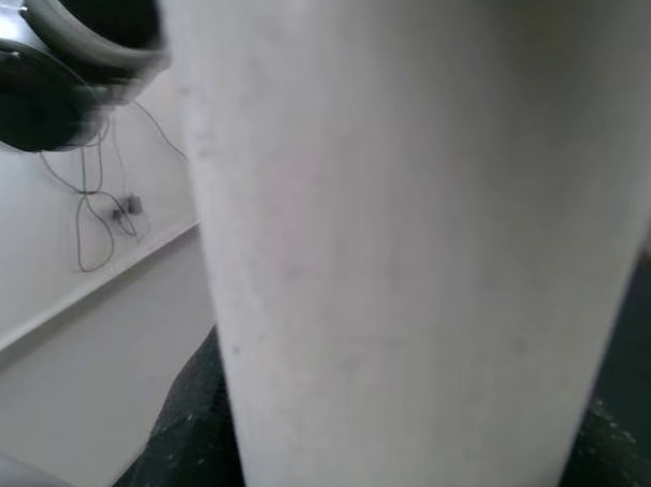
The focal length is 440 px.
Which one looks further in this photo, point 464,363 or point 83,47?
point 83,47

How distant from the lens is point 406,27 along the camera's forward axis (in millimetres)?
37

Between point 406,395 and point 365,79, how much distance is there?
0.122ft

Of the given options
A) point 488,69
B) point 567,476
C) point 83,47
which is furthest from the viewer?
point 83,47

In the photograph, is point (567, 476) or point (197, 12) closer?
point (197, 12)

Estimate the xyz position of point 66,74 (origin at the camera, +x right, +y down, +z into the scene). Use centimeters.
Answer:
(-15.0, -9.8, 24.6)

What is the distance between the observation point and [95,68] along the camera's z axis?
251 mm

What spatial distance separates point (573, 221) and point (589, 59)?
0.016 m

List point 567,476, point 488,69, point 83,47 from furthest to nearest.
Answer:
point 83,47 → point 567,476 → point 488,69

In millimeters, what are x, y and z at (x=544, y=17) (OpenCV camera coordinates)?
(19, -19, 36)

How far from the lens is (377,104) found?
1.59 inches

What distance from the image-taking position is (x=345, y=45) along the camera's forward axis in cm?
3.9

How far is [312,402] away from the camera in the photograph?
2.22 inches

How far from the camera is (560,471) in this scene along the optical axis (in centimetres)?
6.5

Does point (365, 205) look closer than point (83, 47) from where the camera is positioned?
Yes

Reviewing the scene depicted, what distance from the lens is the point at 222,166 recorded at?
4.9 centimetres

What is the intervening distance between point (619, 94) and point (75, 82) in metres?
0.284

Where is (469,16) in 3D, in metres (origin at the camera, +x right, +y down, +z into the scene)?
(0.012, -0.019, 0.036)

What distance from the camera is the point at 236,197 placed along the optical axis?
5.0 centimetres

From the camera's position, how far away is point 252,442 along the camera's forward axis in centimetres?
6.2

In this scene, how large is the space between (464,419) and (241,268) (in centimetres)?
3.4

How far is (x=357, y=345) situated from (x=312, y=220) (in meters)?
0.016
